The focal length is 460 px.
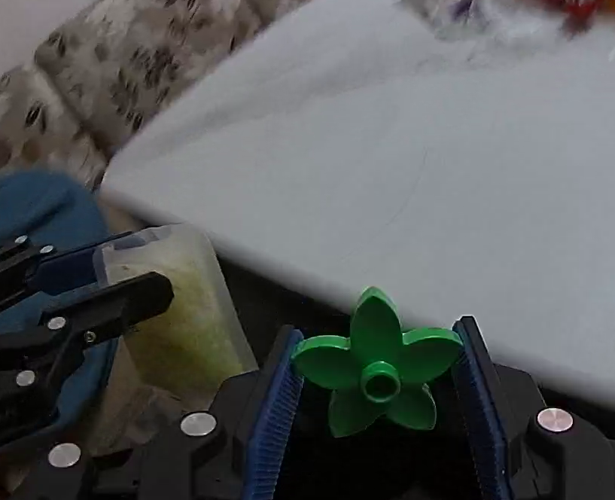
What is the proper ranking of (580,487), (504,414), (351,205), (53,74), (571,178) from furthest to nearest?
(53,74), (351,205), (571,178), (504,414), (580,487)

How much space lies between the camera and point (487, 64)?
30.8cm

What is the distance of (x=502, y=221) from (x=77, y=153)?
1.278 metres

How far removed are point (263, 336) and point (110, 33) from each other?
1.297 meters

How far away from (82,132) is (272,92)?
3.412ft

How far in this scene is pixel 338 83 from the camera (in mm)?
370

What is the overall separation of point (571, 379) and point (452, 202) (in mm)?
114

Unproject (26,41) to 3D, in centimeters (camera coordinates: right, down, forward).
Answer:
(-93.7, -63.1, 117.9)

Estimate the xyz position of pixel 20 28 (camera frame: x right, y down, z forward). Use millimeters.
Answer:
(-955, -666, 1149)

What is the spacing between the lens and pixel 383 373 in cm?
10.5

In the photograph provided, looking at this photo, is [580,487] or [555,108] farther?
[555,108]

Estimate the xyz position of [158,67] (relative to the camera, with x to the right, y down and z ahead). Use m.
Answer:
(-0.482, -0.553, 1.314)

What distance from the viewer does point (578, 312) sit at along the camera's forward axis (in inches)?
6.48

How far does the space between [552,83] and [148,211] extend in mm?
313

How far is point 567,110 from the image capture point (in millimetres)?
242

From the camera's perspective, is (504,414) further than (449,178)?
No

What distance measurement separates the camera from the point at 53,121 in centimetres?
111.8

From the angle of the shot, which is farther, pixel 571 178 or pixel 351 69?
pixel 351 69

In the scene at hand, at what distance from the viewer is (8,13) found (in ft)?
3.606

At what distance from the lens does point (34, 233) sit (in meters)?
0.852

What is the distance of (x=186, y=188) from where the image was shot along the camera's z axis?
1.145 ft

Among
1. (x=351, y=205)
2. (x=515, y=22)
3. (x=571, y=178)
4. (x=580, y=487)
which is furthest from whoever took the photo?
(x=515, y=22)

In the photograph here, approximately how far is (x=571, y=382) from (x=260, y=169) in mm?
244
